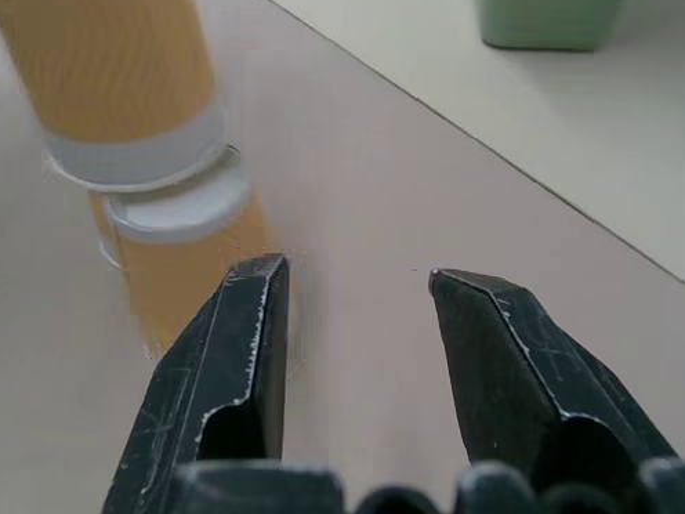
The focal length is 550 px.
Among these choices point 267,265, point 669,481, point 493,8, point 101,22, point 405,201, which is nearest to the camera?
point 669,481

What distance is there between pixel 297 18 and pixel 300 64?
0.272 feet

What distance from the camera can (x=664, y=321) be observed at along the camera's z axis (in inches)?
9.95

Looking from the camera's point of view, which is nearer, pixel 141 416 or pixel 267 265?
pixel 141 416

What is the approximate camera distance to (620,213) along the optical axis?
30.3 centimetres

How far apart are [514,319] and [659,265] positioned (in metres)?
0.243

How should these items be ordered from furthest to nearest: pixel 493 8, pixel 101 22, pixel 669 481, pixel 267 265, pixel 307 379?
1. pixel 493 8
2. pixel 307 379
3. pixel 101 22
4. pixel 267 265
5. pixel 669 481

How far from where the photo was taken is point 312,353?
23.8 centimetres

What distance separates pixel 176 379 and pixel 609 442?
50 millimetres

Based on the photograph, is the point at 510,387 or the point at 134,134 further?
the point at 134,134

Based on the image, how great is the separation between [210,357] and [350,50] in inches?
16.10

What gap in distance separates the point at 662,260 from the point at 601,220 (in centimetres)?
3.6

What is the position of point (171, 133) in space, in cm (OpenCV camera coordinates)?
(-4.9, -3.6, 15.5)

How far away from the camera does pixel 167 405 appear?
0.062 m

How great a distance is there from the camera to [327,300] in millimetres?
258

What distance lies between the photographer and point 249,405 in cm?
6.0

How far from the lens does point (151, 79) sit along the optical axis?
14.2cm

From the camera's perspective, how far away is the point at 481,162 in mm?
335

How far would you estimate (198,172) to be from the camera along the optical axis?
6.63 inches

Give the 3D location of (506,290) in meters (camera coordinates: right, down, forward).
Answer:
(0.023, 0.005, 0.080)

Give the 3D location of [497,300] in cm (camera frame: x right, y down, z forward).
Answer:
(2.2, 0.6, 7.8)

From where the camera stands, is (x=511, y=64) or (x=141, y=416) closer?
(x=141, y=416)
